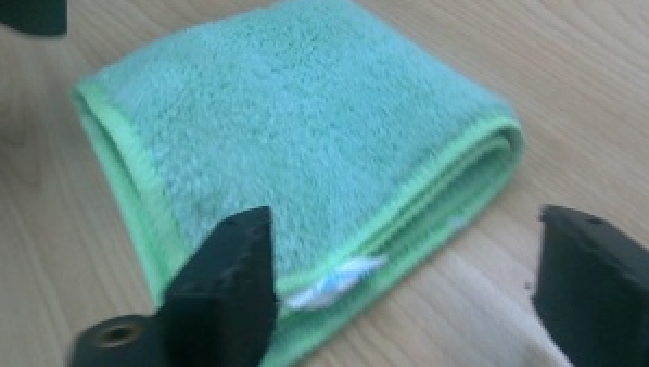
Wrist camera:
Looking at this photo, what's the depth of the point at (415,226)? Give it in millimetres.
About 148 millimetres
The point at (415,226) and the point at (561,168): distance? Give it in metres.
About 0.054 metres
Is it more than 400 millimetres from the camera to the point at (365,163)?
No
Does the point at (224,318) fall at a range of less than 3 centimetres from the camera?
No
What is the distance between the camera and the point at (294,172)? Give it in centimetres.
About 16.2 centimetres
